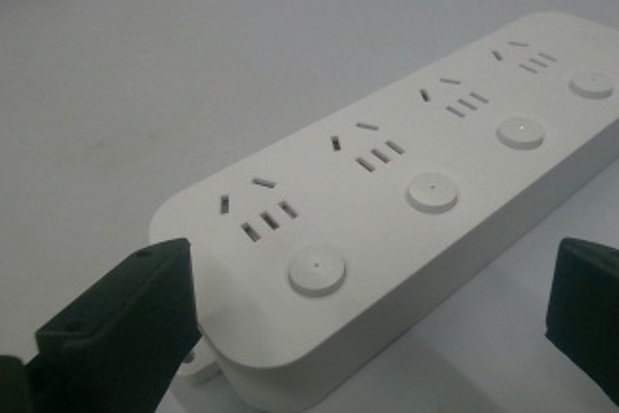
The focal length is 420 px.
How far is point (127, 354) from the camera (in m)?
0.06
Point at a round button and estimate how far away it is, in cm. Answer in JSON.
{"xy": [318, 267], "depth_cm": 10.7}
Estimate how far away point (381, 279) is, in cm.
10.7
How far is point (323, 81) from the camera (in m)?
0.22
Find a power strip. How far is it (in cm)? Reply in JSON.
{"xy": [343, 227], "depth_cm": 11.7}
